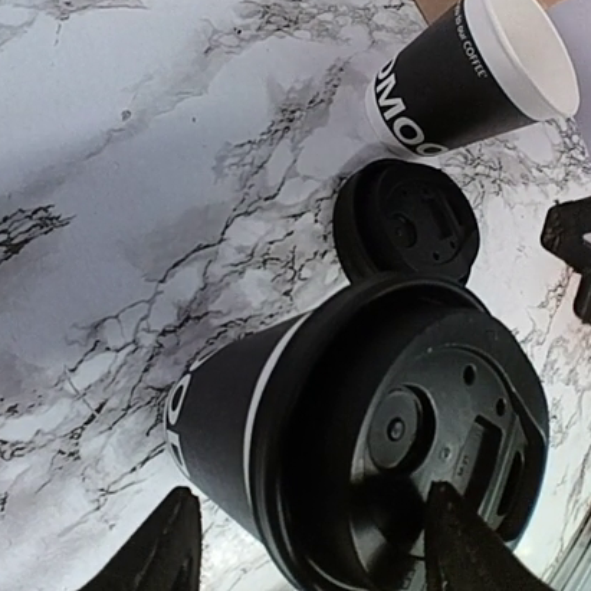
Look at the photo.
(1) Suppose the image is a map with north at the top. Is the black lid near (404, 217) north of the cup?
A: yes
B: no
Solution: B
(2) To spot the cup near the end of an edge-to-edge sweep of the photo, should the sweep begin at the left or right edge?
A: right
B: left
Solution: B
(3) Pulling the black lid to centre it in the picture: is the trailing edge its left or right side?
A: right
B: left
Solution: A
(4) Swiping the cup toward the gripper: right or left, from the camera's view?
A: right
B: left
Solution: B
